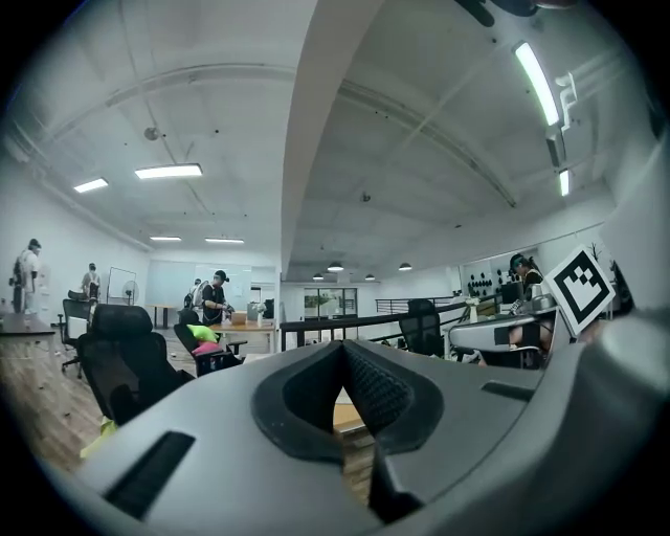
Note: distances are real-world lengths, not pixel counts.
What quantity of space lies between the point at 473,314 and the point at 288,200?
264.3 centimetres

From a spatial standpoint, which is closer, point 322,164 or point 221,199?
point 322,164

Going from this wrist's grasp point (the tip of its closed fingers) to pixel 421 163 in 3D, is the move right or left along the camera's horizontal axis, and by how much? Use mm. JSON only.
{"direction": "right", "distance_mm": 1607}

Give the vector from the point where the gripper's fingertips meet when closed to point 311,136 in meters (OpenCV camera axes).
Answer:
(-0.168, -0.842, 0.704)

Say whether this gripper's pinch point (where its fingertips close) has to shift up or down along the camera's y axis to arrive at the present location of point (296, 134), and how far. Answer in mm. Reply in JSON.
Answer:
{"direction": "up", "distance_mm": 840}

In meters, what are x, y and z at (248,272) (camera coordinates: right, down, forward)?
(-3.195, 0.311, 5.249)

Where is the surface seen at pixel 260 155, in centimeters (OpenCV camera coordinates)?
(-140.5, -198.0, 237.5)

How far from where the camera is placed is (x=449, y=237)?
17.391 feet

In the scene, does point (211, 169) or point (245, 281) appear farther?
point (245, 281)

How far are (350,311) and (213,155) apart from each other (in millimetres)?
8623

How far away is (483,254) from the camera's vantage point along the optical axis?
4338 mm

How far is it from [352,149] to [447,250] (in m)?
5.28

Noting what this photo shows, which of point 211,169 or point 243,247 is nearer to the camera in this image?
point 211,169

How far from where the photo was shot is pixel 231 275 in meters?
4.94

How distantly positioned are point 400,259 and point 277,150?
21.840 ft

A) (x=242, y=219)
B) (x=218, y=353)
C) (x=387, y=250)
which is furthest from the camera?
(x=387, y=250)

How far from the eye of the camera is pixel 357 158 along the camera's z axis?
2562 millimetres

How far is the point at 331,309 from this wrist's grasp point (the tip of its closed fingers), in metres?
8.71

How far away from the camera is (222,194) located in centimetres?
329.1

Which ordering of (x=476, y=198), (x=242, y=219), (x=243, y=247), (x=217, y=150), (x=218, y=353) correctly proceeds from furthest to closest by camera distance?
(x=243, y=247) → (x=242, y=219) → (x=476, y=198) → (x=217, y=150) → (x=218, y=353)

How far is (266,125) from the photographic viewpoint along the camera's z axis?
5.908ft

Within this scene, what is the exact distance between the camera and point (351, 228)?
5.41 meters

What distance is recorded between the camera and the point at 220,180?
2.82m

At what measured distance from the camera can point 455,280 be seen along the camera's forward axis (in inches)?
224.64

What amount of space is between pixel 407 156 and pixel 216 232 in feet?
20.52

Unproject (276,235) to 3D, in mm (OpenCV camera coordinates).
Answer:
(-2319, -1117, 5784)

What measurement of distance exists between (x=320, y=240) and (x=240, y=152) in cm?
429.8
